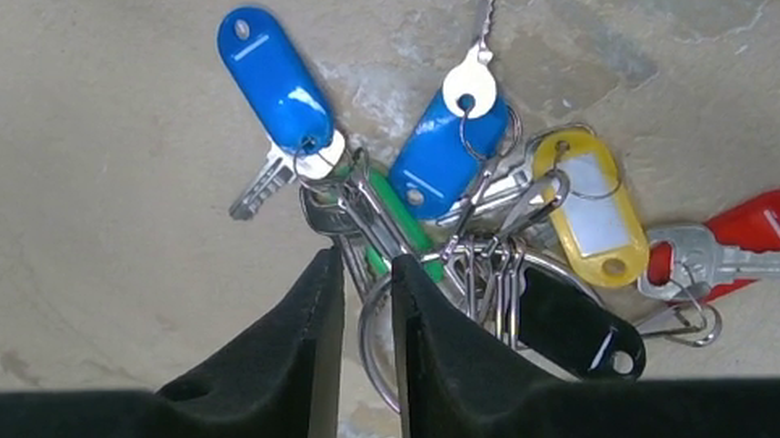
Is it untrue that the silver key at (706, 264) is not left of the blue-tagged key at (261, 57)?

no

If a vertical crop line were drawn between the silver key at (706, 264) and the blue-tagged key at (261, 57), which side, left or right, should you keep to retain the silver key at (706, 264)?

right

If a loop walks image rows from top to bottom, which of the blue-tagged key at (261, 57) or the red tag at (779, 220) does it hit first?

the blue-tagged key

